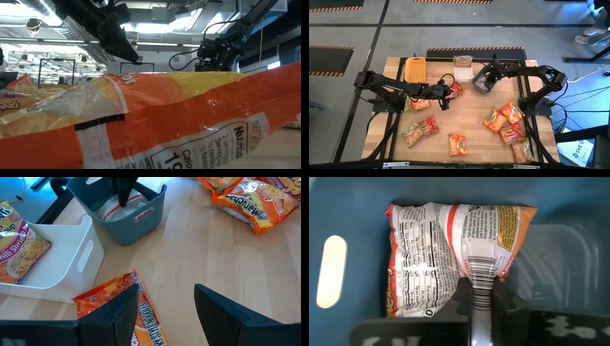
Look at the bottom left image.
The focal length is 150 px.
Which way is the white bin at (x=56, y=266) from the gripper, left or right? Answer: Horizontally, the white bin at (x=56, y=266) is offset from the gripper to the left.
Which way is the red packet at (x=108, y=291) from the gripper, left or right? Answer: Horizontally, the red packet at (x=108, y=291) is offset from the gripper to the left.
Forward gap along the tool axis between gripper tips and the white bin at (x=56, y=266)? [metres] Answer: The approach-axis offset between the TCP and the white bin at (x=56, y=266) is 0.190 m.
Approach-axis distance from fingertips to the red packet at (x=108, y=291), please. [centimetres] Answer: Projected onto the approach axis, the distance from the fingertips to the red packet at (x=108, y=291) comes to 11.3 cm.
